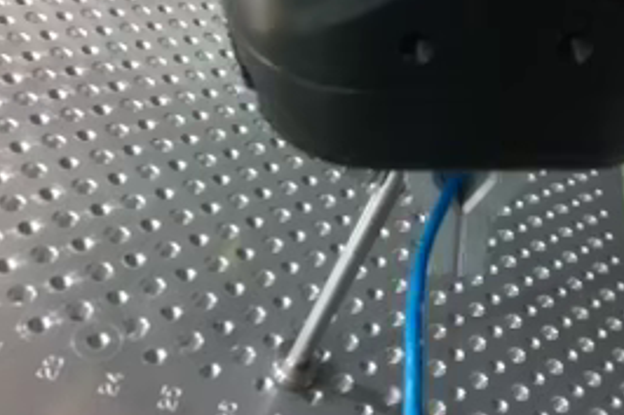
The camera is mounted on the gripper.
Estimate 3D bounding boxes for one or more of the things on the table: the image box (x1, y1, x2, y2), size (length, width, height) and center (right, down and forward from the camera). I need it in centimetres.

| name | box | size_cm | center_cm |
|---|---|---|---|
| metal rod | [274, 171, 403, 389] | [1.1, 1.1, 10.2] | [0.7, 3.2, 24.0] |

